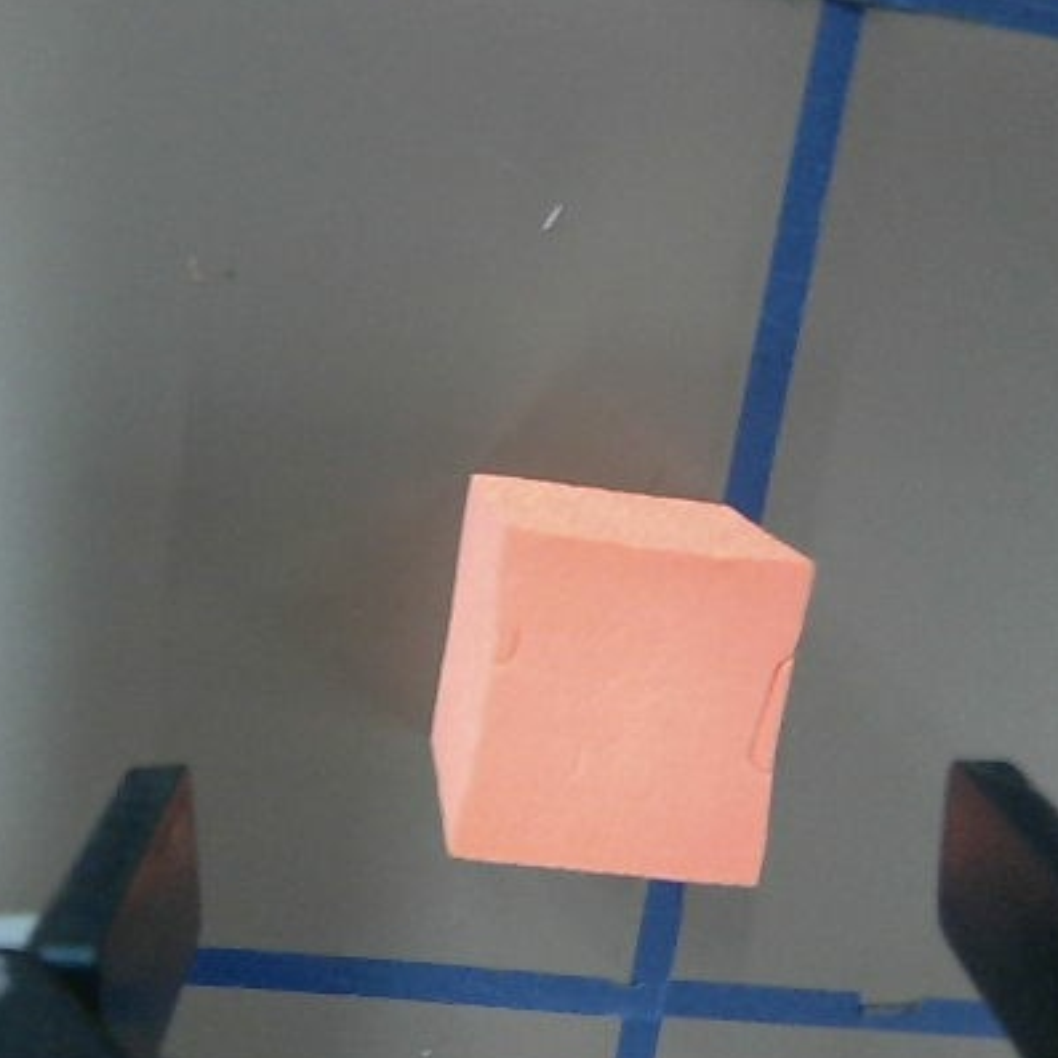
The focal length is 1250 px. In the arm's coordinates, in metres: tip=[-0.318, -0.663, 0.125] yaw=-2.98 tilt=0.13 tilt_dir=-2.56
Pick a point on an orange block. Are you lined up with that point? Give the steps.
Orange block: pixel (627, 624)
Where the gripper would land: (504, 654)
Offset right in the picture ~ 0.023 m
Offset up in the picture ~ 0.005 m
Picture right, in the arm's axes = (cos(yaw), sin(yaw)) = (cos(-2.98), sin(-2.98)) = (-0.987, -0.161)
Picture up, in the arm's axes = (-sin(yaw), cos(yaw)) = (0.161, -0.987)
Move = offset right * picture right + offset up * picture up = 0.023 * (-0.987, -0.161) + 0.005 * (0.161, -0.987) = (-0.022, -0.009) m
New position = tip + move = (-0.318, -0.663) + (-0.022, -0.009) = (-0.340, -0.672) m
Distance to move = sqrt((-0.022)**2 + (-0.009)**2) = 0.024 m
Lined up (within 0.02 m)? 0.024 >= 0.02, so no
